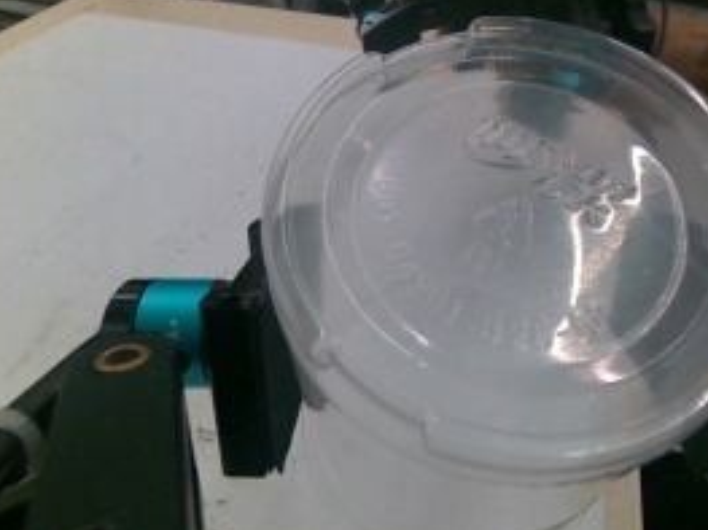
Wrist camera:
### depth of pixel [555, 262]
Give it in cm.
7.5

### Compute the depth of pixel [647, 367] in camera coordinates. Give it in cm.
6.7

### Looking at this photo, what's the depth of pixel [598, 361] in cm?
6.9

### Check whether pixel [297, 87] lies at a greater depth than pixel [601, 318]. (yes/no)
yes

